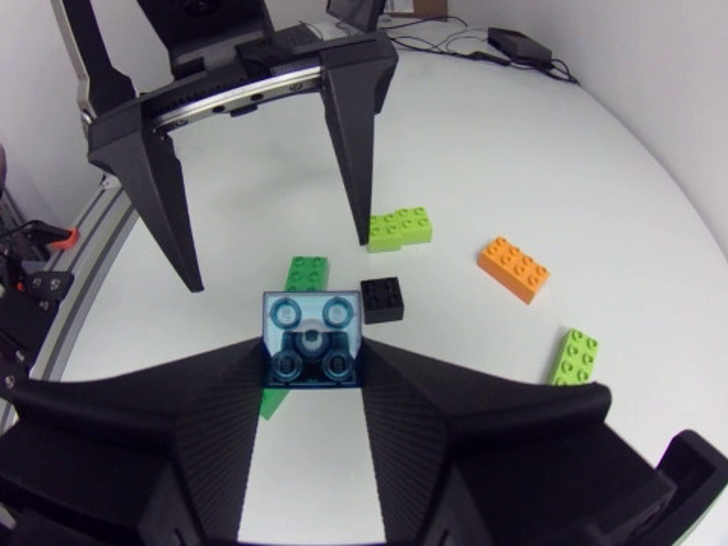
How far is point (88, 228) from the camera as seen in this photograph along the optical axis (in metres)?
0.32

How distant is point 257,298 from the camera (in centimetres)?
30.0

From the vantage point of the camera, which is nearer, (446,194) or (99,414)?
(99,414)

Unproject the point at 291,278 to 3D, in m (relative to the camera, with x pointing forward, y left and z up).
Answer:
(0.285, 0.060, -0.005)

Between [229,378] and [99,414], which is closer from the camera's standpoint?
[99,414]

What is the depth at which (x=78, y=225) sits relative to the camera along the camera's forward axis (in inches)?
12.77

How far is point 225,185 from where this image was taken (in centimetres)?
41.3

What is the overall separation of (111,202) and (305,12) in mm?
2386

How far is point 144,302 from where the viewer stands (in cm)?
29.6

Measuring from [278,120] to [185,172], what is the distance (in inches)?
7.19

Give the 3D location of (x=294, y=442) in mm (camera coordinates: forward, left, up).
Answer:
(221, 45, -120)

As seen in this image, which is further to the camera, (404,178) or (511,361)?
(404,178)

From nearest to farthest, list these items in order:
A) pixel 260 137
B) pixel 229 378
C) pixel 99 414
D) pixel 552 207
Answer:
pixel 99 414, pixel 229 378, pixel 552 207, pixel 260 137

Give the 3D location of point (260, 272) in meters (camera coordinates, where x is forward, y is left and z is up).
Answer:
(0.319, 0.099, 0.000)

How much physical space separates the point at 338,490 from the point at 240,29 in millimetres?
268

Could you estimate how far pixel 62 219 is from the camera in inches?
38.83

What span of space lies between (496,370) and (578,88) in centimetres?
80.6

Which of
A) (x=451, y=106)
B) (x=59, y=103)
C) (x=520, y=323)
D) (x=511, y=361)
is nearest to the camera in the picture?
(x=511, y=361)

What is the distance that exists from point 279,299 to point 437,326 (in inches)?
7.71

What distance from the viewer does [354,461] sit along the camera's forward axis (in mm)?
212

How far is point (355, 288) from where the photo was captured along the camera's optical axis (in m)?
0.30

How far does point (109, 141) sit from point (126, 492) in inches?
5.90

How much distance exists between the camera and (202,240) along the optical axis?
350 mm
